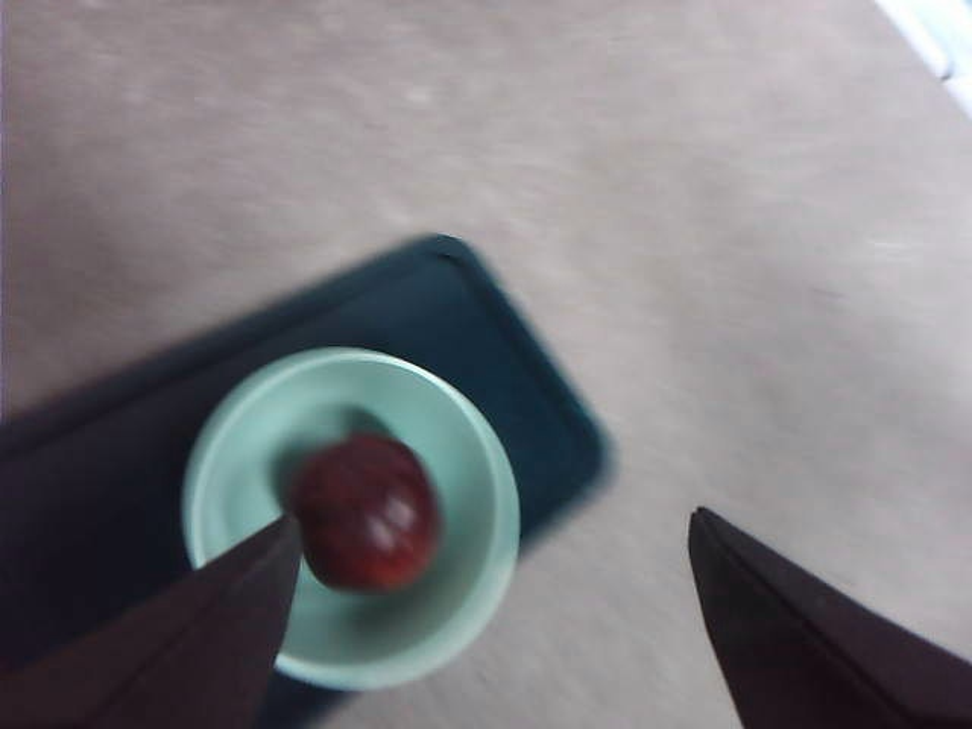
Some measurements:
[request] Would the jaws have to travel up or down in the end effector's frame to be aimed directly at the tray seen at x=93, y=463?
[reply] Down.
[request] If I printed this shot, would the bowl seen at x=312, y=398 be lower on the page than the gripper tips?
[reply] No.
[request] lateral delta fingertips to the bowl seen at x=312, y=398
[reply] Left by 80 mm.
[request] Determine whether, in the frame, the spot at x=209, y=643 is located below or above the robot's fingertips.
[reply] Below.
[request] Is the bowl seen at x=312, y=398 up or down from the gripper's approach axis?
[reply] Down.
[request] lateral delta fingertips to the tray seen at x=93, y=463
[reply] Left by 167 mm.
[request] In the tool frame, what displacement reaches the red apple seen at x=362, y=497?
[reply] Left by 53 mm, down by 68 mm and forward by 123 mm.
